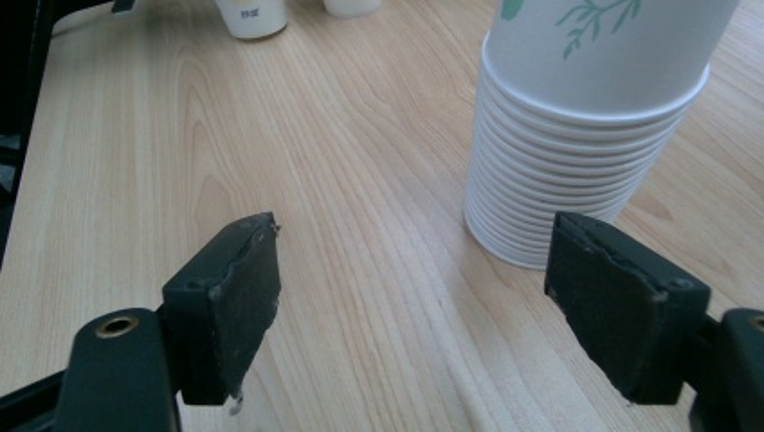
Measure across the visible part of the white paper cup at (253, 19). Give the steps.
True size ≈ 5.1 cm
Endpoints: (224, 19), (285, 19)
Size in pixels = 285 − 224 = 61 px
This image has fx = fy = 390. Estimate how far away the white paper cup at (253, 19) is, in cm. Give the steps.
Depth = focal length × true size ÷ size in pixels = 390 × 5.1 ÷ 61 = 32.6 cm
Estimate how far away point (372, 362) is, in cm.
17.4
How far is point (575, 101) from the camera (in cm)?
12.2
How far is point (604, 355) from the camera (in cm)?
7.8
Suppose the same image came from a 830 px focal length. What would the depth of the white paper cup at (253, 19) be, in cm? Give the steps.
Depth = focal length × true size ÷ size in pixels = 830 × 5.1 ÷ 61 = 69.4 cm
